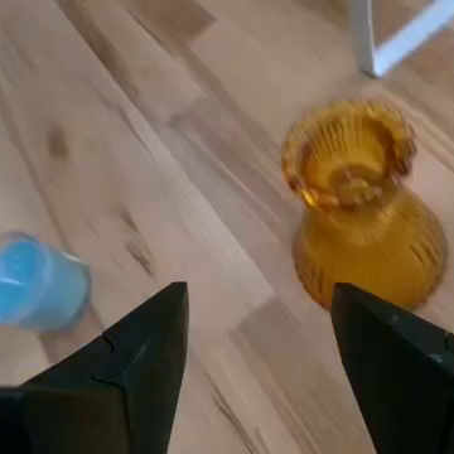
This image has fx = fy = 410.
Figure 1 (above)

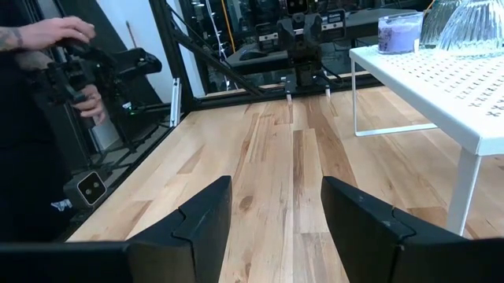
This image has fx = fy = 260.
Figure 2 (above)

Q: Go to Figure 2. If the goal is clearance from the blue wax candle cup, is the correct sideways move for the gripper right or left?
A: Left
